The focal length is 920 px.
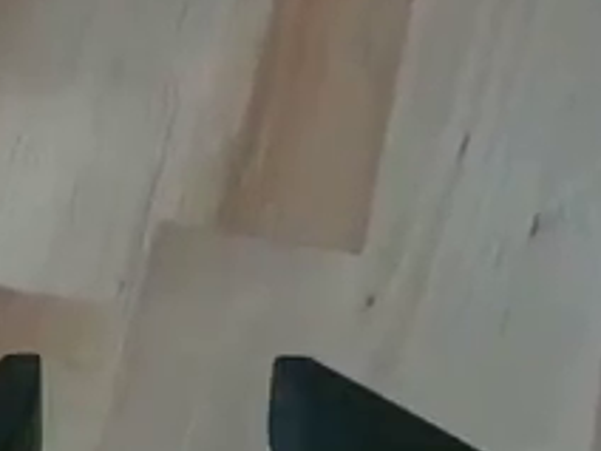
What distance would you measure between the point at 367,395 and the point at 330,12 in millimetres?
130

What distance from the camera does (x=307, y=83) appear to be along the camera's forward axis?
0.205m

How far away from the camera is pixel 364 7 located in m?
0.210

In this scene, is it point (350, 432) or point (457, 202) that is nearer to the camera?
point (350, 432)

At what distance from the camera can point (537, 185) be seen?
189 mm

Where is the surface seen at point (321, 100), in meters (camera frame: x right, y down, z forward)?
(0.004, -0.027, 0.203)

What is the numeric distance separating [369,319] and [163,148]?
0.195ft

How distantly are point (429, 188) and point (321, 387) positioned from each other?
0.099m

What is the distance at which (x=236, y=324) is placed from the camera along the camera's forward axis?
0.618 feet

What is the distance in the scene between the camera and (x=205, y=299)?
0.627ft

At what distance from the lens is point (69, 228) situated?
0.202 meters

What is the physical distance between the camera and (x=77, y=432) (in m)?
0.185

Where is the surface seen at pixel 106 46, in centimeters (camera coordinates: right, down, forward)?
(-4.6, -4.3, 21.8)

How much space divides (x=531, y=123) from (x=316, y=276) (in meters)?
0.051

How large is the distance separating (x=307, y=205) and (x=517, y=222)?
3.9 centimetres

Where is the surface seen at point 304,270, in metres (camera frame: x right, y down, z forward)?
(0.000, 0.009, 0.190)

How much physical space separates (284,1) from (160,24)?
0.097 feet

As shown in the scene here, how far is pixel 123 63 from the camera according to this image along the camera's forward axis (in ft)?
0.707

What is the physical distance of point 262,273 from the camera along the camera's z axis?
0.628 feet
